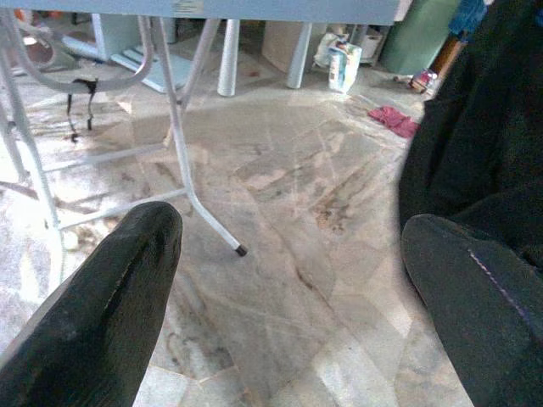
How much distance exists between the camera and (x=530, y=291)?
6.1 centimetres

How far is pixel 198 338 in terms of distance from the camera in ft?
2.766

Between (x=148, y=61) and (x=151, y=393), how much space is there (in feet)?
2.463

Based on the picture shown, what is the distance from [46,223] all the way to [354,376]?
36.01 inches

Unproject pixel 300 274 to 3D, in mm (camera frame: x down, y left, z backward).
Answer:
(207, -74, -1032)

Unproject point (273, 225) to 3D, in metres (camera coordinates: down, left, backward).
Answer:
(0.070, 0.007, -1.142)

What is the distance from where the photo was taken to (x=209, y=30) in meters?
0.692

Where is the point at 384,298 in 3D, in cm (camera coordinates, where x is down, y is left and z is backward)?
(28.1, -32.4, -103.8)

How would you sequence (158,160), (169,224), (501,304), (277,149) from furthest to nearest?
1. (277,149)
2. (158,160)
3. (169,224)
4. (501,304)

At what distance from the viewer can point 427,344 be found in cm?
96.5

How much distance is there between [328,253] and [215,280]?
371 millimetres

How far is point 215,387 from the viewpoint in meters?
0.781

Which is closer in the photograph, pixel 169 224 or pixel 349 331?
pixel 169 224

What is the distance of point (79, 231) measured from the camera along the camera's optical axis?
3.156 ft

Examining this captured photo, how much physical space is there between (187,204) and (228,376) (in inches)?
21.22

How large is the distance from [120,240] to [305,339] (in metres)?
0.898

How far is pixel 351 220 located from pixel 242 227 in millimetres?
404

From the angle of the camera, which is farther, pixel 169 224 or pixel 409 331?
pixel 409 331

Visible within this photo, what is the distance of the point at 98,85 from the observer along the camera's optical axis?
776 mm

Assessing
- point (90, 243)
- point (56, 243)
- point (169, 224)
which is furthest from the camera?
point (90, 243)

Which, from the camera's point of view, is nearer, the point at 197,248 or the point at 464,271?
the point at 464,271

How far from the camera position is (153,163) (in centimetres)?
122.1

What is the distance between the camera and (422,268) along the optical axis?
92 mm
